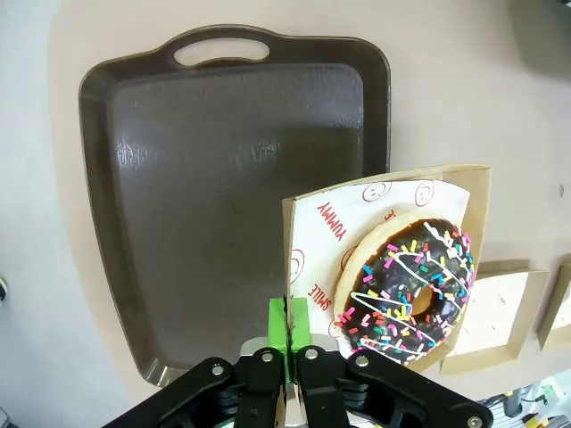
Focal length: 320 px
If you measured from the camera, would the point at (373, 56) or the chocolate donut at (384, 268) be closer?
The chocolate donut at (384, 268).

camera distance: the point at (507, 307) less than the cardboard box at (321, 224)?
No.

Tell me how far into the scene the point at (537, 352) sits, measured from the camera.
About 15 in.

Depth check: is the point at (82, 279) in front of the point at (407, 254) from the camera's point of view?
No.

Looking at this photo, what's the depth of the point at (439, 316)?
About 6 in.

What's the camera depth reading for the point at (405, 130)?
About 11 in.

